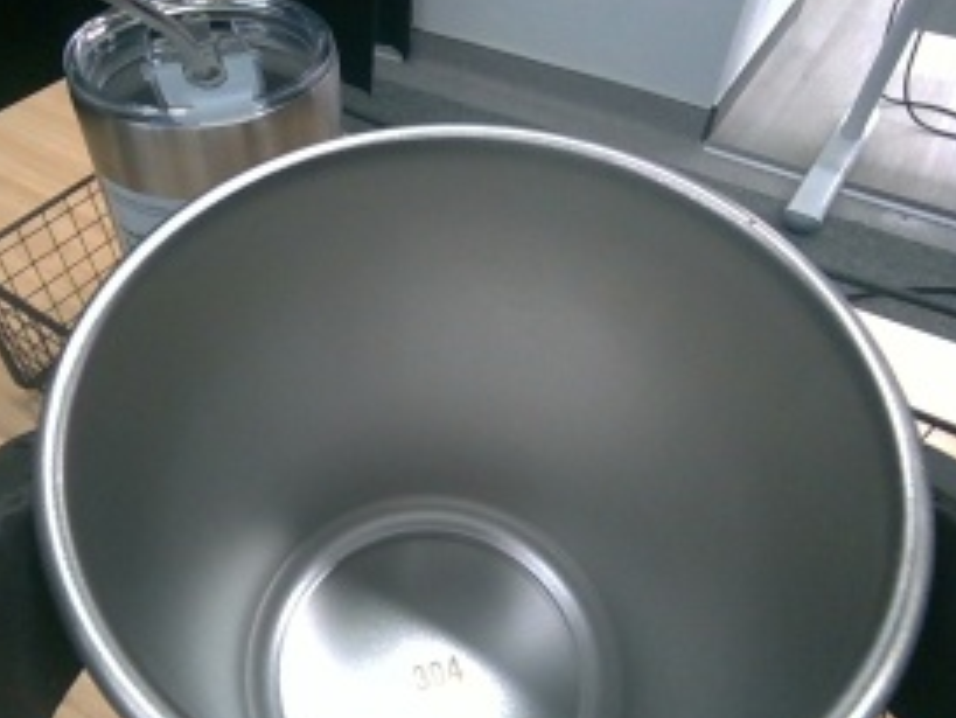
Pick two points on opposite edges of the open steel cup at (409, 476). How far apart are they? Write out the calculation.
Physical size ~ 8.1 cm
Endpoints: (36, 476), (922, 476)
Size in the image = 922 - 36 = 886 px
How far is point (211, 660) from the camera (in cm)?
9.5
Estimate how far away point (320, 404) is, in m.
0.106
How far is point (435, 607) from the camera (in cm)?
11.7
